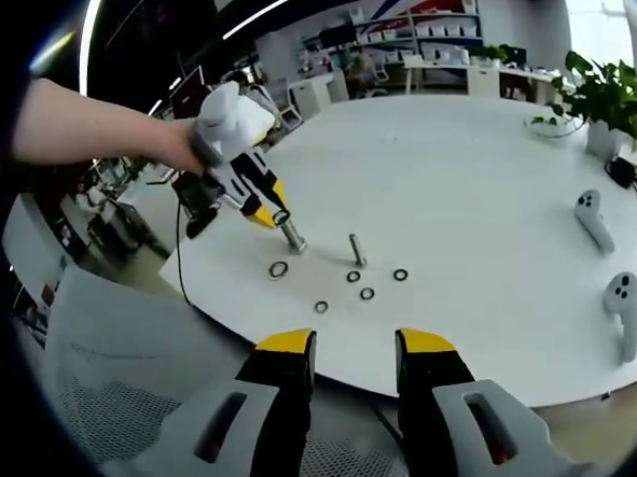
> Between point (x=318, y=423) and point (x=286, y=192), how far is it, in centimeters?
That's roughly 47.2 centimeters.
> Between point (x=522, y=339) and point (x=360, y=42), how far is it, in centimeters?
That's roughly 559.5 centimeters.
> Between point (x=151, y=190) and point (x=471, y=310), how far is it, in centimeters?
That's roughly 242.6 centimeters.
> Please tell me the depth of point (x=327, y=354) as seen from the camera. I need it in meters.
Depth: 0.243 meters.
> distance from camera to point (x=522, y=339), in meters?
0.158 meters, roughly.
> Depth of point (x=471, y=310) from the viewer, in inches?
I'd say 8.3 inches.
